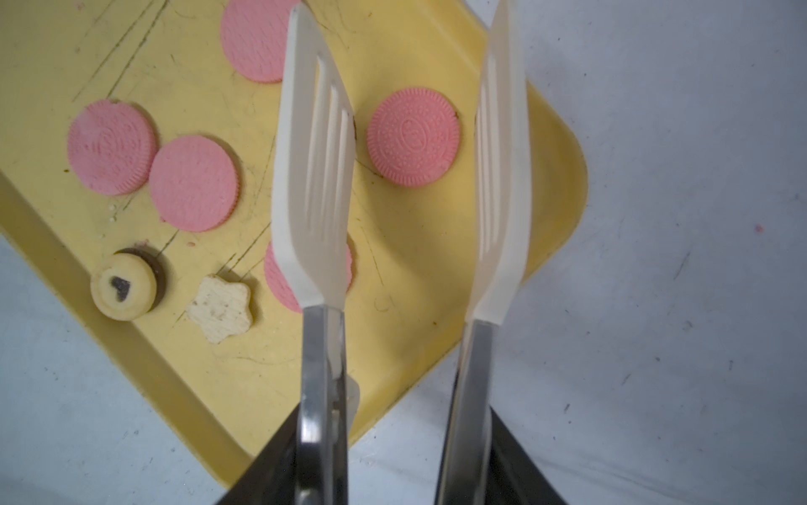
Q: closer to the fingers: the yellow tray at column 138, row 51 or the small yellow dark-centred round cookie at column 124, row 281
Tell me briefly.
A: That would be the small yellow dark-centred round cookie.
Q: Give the horizontal offset in the image from the fingertips to the pale flower-shaped cookie at column 217, row 311. Tell me briefly.
A: Looks like 3.4 in left.
Q: what is distance of the pale flower-shaped cookie at column 217, row 311 to the camera
Tell me briefly.
A: The depth is 5.3 in.
